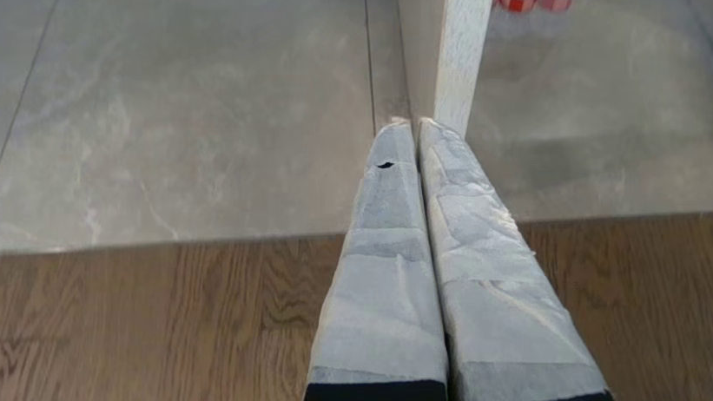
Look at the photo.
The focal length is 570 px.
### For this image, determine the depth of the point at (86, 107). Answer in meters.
0.956m

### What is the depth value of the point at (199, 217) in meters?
0.847m

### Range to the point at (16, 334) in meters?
0.771m

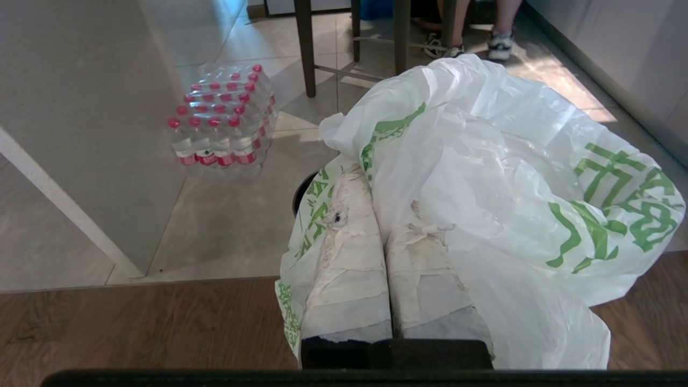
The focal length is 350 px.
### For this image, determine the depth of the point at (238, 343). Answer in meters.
0.768m

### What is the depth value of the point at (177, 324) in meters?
0.804m

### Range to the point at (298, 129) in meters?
1.285m

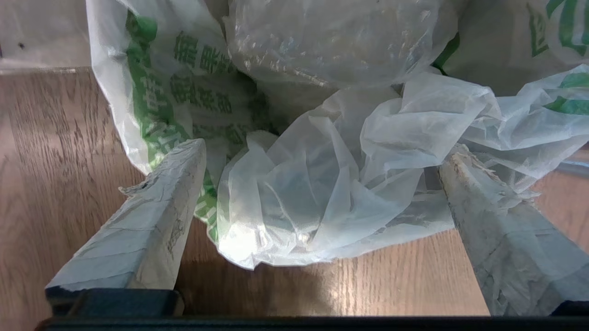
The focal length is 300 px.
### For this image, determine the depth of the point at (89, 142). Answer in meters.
0.458m

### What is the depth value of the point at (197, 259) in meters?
0.473m

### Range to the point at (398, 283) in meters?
0.446m

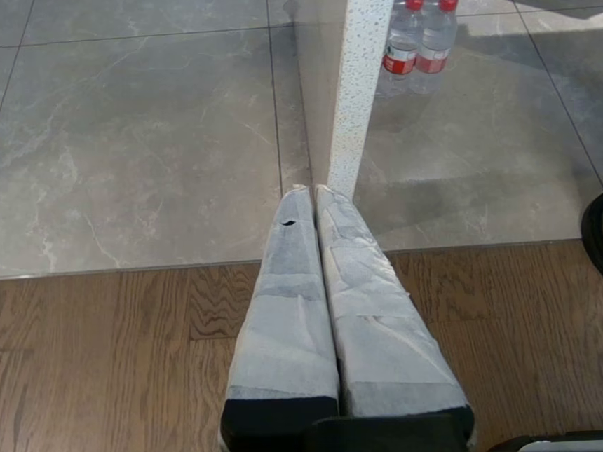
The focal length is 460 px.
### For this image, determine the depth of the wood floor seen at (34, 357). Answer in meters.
0.707m

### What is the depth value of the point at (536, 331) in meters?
0.763m

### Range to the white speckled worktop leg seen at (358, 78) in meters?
0.471m

